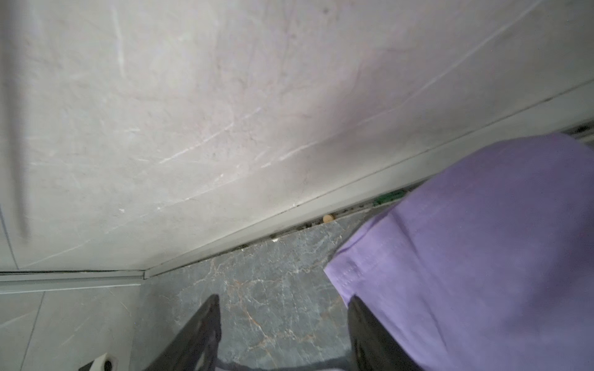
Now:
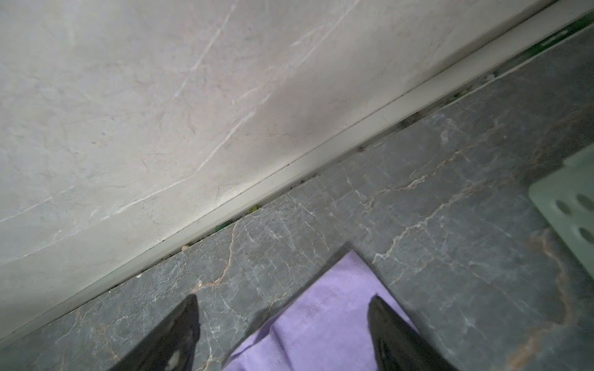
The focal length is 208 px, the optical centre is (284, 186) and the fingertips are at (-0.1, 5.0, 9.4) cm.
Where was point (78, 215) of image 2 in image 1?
[245, 156]
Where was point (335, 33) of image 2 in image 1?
out of view
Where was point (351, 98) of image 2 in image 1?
out of view
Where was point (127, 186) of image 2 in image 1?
[313, 117]
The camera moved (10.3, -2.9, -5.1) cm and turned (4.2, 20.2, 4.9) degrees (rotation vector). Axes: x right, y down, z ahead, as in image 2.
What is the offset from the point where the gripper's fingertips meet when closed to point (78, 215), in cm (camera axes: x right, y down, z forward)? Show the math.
In image 1: (245, 156)
Lens distortion: small
With the camera's turn undone = (245, 156) rotated by (-4.2, -20.2, -4.9) degrees = (158, 176)
Disparity in x = 158 - 78 = 80 px
Pixels from centre = 158 - 284 = -126 px
Depth = (focal length * move right - pixels from centre * move ahead) / disparity = (208 * 10.3 - (-126) * (-5.1)) / 80 = (2142.4 - 642.6) / 80 = 1499.8 / 80 = 18.7 cm
Right of the camera: about -18.4 cm
Down from the camera: about 2.5 cm
Offset = (right, down, depth) - fingertips = (-18.4, 2.5, 18.7) - (-0.1, 5.0, 9.4) = (-18.3, -2.5, 9.3) cm
Would closing now pinch that exact spot? no
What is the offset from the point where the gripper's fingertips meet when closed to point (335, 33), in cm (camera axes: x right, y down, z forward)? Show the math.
In image 1: out of view, so can't triangulate
Depth by eye: about 12.7 cm
Right of the camera: about 3.2 cm
Down from the camera: about -8.7 cm
Offset = (right, down, depth) - fingertips = (3.2, -8.7, 12.7) - (-0.1, 5.0, 9.4) = (3.3, -13.7, 3.3) cm
Would closing now pinch that exact spot? no
